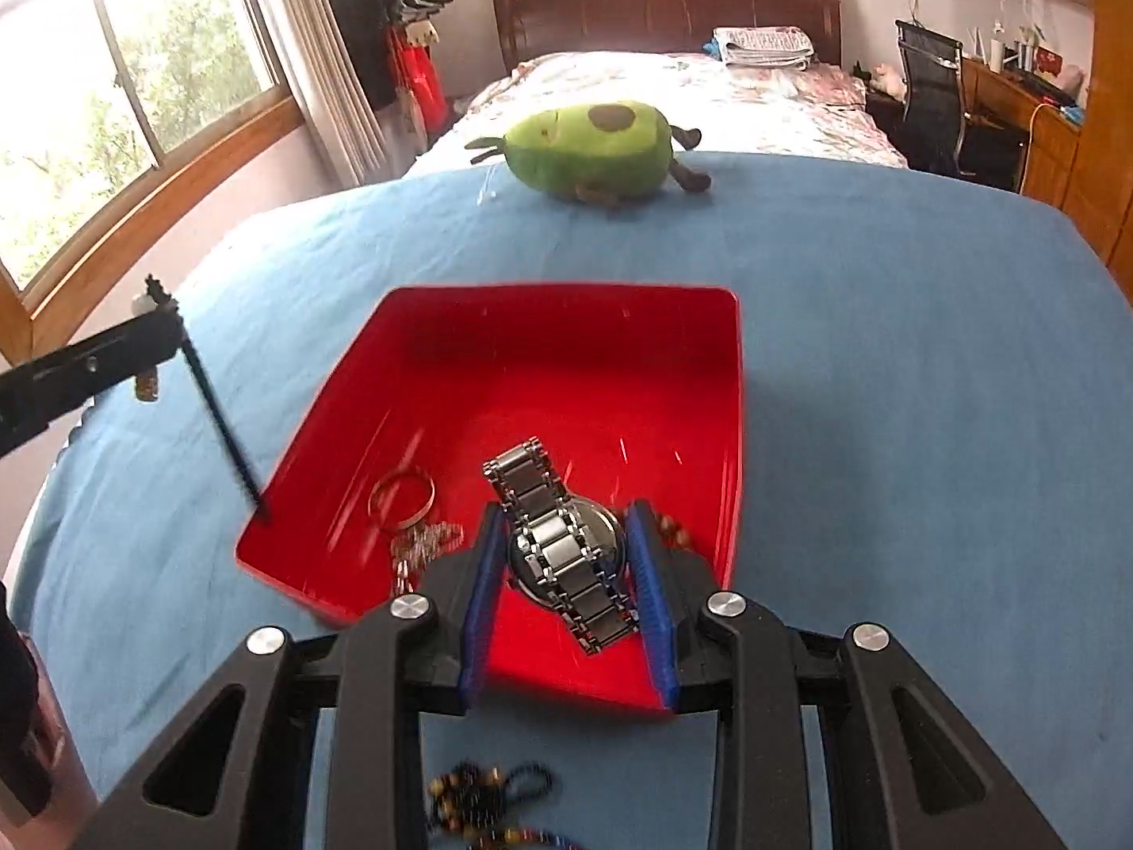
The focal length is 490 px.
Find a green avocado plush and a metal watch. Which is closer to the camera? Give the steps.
Green avocado plush: at (607, 154), depth ≈ 44.6 cm
Metal watch: at (568, 544), depth ≈ 10.8 cm
Compare the depths: 10.8 < 44.6
Closer to the camera: metal watch
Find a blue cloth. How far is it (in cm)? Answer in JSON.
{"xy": [973, 458], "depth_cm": 23.4}
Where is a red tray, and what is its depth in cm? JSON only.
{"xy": [625, 380], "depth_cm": 33.6}
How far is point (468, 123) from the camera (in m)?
1.835
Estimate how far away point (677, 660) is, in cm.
6.9
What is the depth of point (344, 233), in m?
0.603
